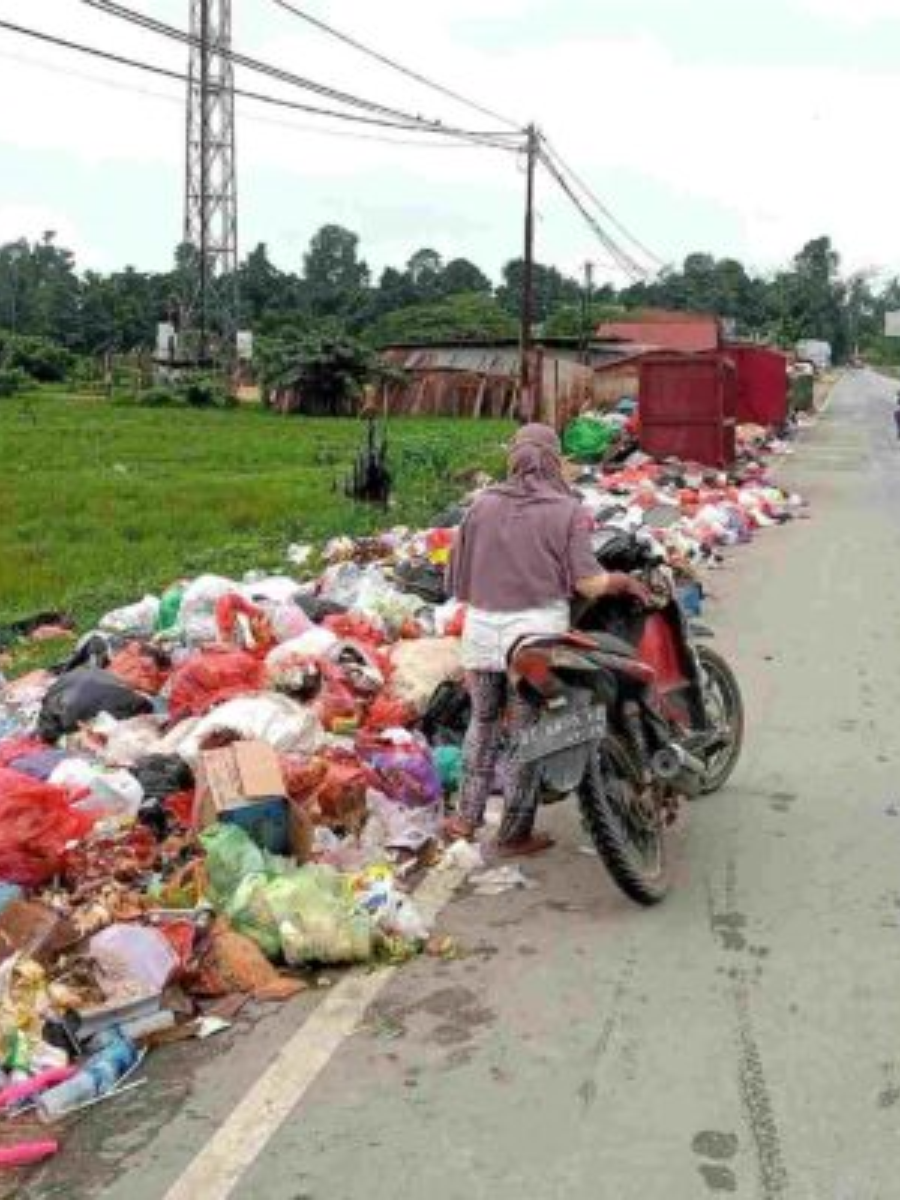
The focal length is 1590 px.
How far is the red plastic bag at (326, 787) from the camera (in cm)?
631.6
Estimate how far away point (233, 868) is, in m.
5.45
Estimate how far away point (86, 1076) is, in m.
4.15
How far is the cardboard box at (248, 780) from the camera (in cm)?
597.3
